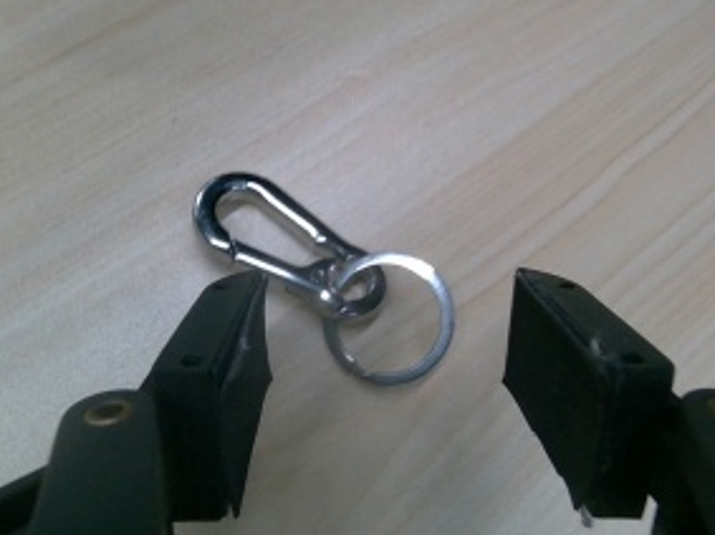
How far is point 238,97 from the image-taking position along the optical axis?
0.466ft

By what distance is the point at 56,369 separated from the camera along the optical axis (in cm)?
11.8

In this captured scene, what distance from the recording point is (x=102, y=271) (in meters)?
0.125

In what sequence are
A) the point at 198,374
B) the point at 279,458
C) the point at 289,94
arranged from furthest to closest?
the point at 289,94, the point at 279,458, the point at 198,374

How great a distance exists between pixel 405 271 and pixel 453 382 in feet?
0.097

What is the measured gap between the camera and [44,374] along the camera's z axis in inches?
4.61

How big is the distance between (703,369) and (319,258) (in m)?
0.104

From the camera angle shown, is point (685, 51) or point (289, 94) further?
point (685, 51)

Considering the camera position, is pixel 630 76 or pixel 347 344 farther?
pixel 630 76

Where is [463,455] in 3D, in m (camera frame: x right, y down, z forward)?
(0.025, 0.044, 0.129)

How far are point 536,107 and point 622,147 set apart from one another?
0.027 metres

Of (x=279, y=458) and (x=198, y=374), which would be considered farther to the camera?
(x=279, y=458)

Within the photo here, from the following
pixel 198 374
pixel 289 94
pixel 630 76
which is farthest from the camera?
pixel 630 76

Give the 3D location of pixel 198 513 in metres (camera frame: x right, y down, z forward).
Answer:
(-0.022, 0.034, 0.074)

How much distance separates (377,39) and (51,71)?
8.6 cm

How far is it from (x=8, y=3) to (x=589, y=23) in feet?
0.533

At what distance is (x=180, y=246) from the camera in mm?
130

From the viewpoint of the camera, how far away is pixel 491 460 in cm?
13.0

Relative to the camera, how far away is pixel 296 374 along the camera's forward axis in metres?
0.127

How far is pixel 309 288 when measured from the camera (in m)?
0.128

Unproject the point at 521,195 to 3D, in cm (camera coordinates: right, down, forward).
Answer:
(4.4, -1.9, 15.0)

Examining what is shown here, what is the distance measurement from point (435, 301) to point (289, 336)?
37mm

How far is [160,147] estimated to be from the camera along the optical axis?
13.5cm
